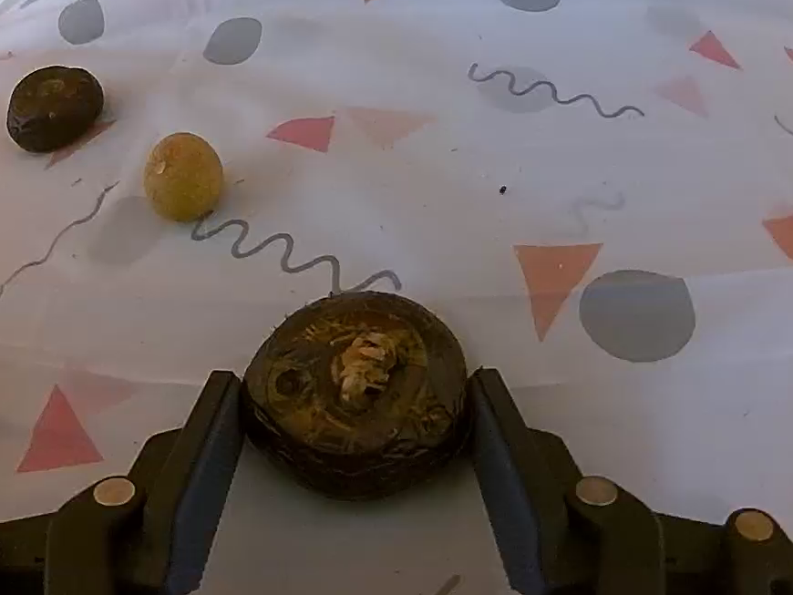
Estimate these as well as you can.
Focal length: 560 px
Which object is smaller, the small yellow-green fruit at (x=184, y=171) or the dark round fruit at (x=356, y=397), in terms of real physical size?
the small yellow-green fruit

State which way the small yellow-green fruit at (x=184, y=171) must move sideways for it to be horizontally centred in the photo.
right

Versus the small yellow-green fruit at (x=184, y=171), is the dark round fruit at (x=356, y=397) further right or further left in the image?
right

